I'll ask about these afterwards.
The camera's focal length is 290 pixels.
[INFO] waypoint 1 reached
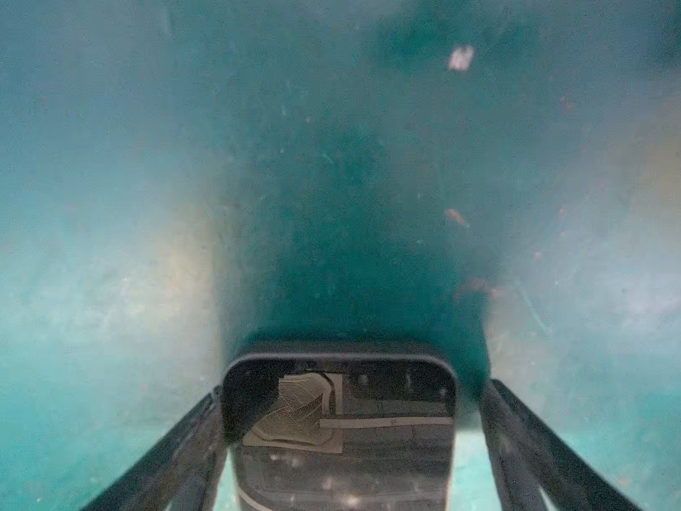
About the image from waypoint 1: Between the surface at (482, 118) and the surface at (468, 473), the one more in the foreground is the surface at (482, 118).
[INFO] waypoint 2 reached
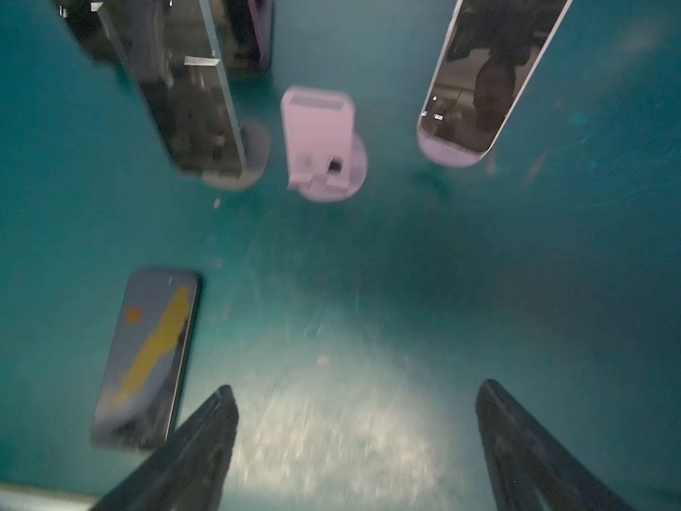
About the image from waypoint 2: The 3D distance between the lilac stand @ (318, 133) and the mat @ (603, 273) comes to 30.8 cm.
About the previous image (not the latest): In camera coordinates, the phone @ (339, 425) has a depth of 9.2 cm.
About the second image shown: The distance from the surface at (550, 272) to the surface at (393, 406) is 19.8 cm.
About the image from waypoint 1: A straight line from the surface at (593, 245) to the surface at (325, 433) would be 9.6 cm long.
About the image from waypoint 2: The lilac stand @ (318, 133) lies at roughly 24.1 cm from the camera.
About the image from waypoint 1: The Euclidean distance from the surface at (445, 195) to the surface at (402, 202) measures 1.2 cm.
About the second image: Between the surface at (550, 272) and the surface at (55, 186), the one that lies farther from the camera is the surface at (55, 186).
